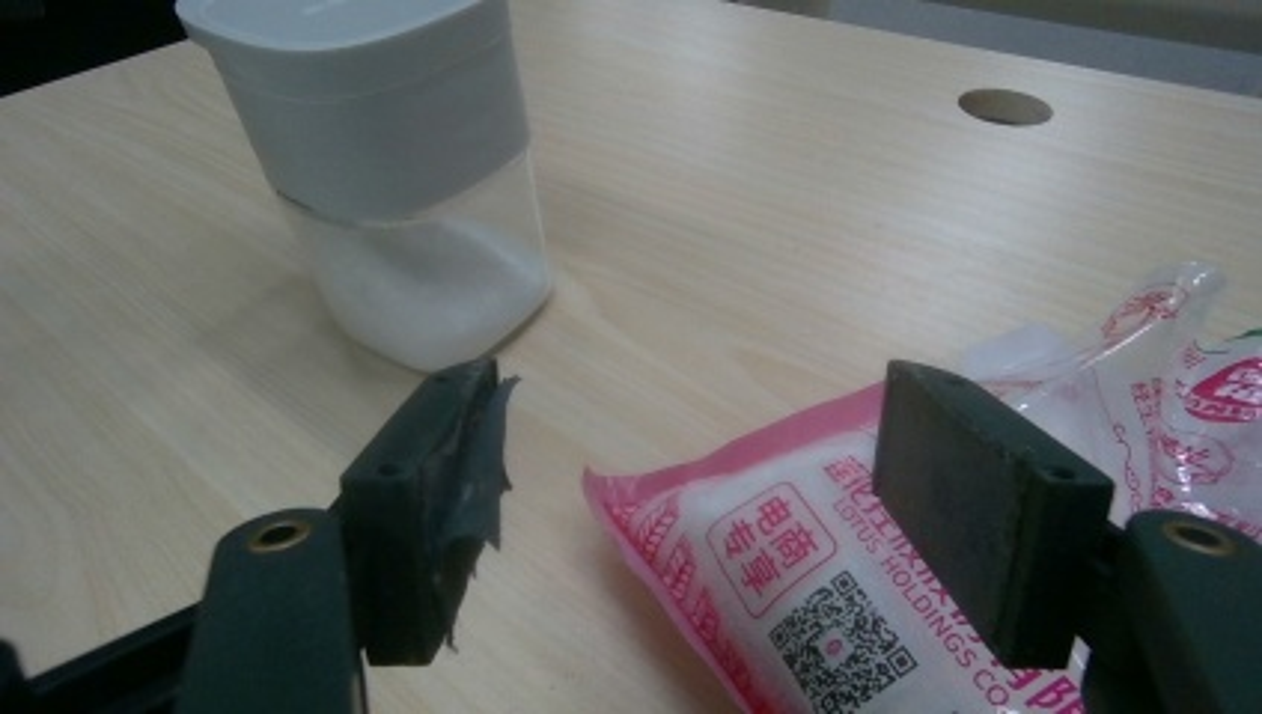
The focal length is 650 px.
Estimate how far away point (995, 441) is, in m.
0.07
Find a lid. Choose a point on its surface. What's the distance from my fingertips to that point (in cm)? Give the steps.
Where the fingertips would meet: pixel (681, 394), depth ≈ 11.2 cm
Lid: pixel (296, 49), depth ≈ 15.2 cm
Forward = object depth − fingertip depth = 15.2 − 11.2 = 4.0 cm
Right of the fingertips ≈ -8.8 cm
Down from the fingertips ≈ -7.9 cm
Distance = √(forward² + right² + down²) = √(4.0² + (-8.8)² + (-7.9)²) = 12.5 cm
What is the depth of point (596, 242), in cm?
28.8
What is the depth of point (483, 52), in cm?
17.8
